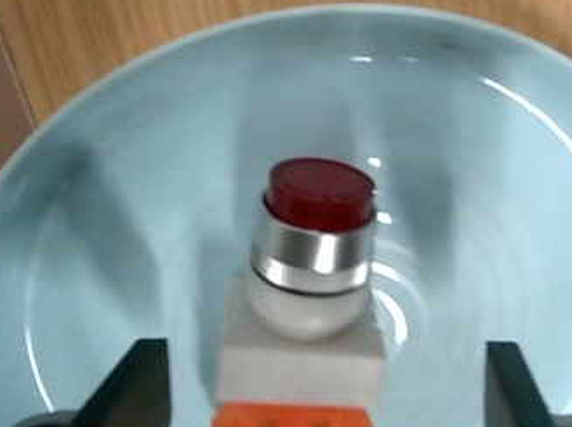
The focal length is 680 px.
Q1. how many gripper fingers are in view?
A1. There are two gripper fingers in view.

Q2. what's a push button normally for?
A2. pressing to trigger or switch something

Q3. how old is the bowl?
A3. Can't tell the bowl's age from a photo.

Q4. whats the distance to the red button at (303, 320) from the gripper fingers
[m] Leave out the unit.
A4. 0.026

